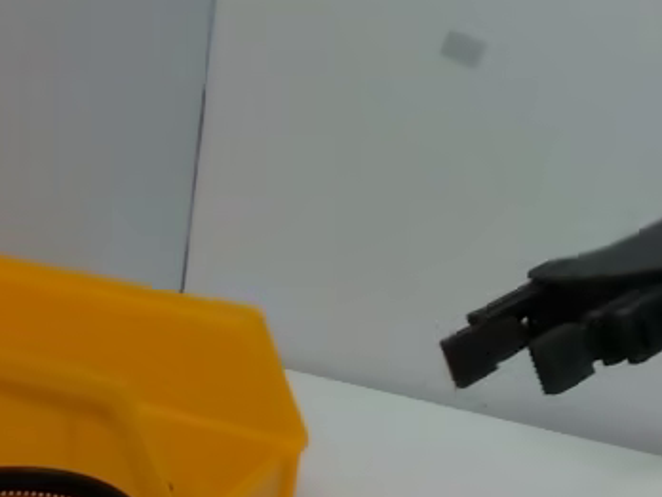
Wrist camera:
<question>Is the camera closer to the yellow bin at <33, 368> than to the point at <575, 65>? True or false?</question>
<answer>true</answer>
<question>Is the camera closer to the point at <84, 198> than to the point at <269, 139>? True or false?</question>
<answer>true</answer>
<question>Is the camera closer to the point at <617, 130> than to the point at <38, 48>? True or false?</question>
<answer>false</answer>
